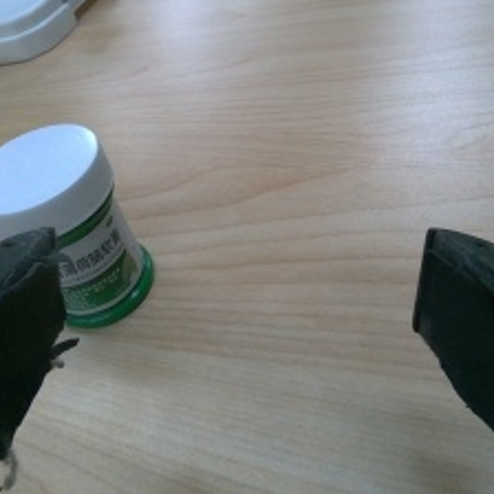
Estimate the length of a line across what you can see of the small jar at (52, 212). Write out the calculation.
True size ≈ 6.3 cm
Opposite edges: (16, 139), (107, 322)
Size in the image = sqrt((107 - 16)^2 + (322 - 139)^2) = 204 px
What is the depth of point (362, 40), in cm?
25.1
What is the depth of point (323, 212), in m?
0.169
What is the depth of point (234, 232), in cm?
17.2
